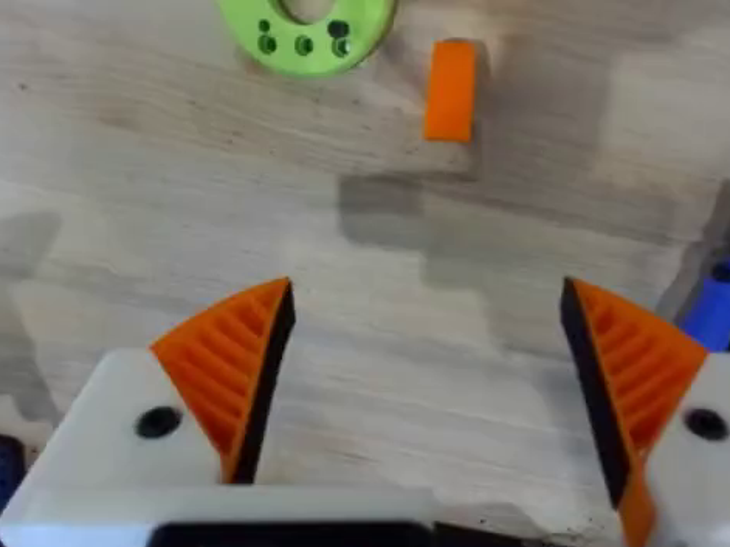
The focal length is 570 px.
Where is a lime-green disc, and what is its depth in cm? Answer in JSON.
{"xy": [316, 48], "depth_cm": 28.8}
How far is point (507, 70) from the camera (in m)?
0.307
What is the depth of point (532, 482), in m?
0.410
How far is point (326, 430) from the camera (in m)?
0.400
